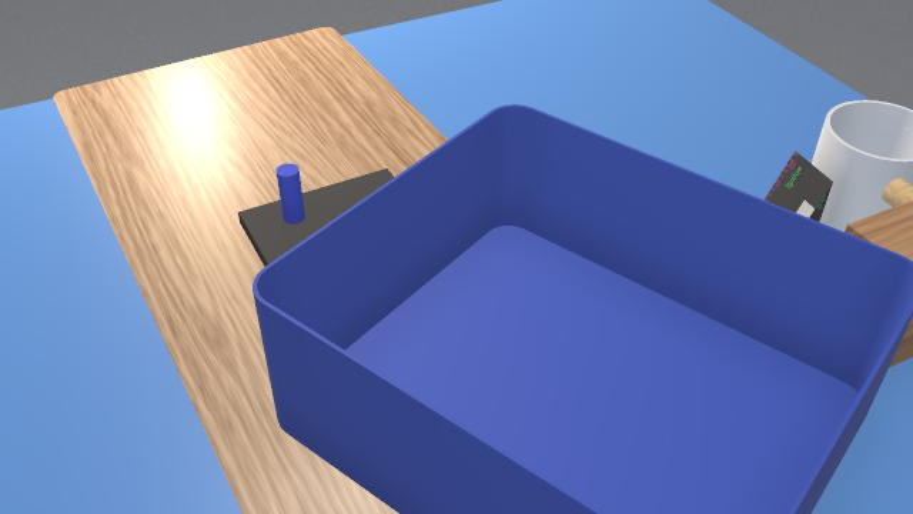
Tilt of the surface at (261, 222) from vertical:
90 degrees
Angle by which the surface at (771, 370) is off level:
0 degrees
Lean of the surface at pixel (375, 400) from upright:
0 degrees
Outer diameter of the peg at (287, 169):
0.7 in
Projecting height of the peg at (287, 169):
1.8 in
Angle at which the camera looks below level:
41 degrees
